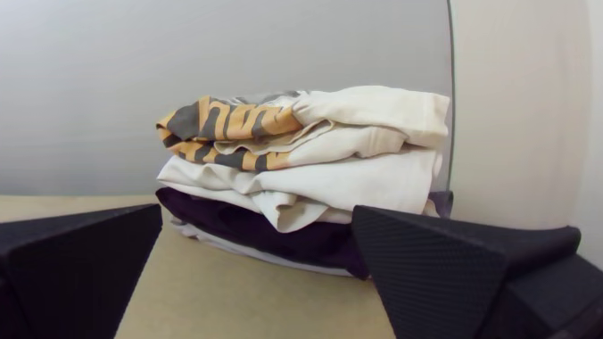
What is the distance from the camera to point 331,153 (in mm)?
282

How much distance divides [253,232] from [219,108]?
0.468 feet

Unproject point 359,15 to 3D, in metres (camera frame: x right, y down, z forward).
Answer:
(0.142, -0.342, 0.625)

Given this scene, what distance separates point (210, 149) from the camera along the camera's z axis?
0.34m

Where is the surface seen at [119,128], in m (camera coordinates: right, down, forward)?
(-0.408, -0.084, 0.598)

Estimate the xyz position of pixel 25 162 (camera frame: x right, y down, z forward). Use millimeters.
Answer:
(-715, 7, 562)

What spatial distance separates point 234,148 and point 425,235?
281 mm

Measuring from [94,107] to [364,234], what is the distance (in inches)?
27.44

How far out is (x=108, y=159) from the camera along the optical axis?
0.61 meters

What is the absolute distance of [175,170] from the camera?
346mm

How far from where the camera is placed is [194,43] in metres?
0.58

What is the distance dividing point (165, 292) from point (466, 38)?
0.80 m

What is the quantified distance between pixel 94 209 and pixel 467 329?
1.844ft

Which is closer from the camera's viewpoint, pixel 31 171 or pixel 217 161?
pixel 217 161

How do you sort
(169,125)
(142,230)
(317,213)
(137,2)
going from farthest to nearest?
(137,2), (169,125), (317,213), (142,230)

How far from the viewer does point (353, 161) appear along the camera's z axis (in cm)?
27.9

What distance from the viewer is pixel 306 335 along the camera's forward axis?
0.783 ft

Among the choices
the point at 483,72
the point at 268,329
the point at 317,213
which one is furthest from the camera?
the point at 483,72

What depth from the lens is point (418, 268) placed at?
0.237 feet

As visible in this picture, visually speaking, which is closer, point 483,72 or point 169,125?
point 169,125

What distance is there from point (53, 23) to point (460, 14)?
1014 millimetres

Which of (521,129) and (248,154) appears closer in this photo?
(248,154)

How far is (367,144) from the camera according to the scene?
27.0 centimetres
